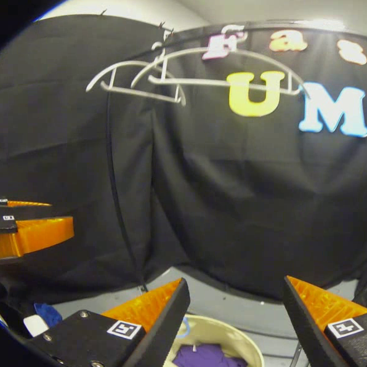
How far is point [129, 131] from where the picture was taken? 120.4 cm.
Is point [265, 82] further away from the camera than point [186, 258]? No.
Please tell me whether point [161, 122] or point [254, 103] is farther from the camera. Point [161, 122].
Please report the distance between the lens and point [345, 89]. 64.3 cm.
Point [301, 203] — depth? 81.5 cm.
